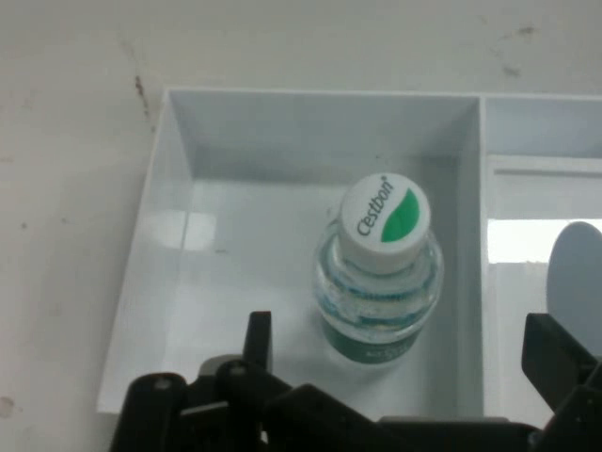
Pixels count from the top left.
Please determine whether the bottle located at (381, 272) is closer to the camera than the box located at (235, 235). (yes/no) Yes
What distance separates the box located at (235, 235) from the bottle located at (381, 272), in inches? 7.9
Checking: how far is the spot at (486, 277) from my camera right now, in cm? 30.5
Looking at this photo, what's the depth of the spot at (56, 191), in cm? 42.4
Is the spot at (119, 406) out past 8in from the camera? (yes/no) Yes
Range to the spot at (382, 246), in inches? 7.7
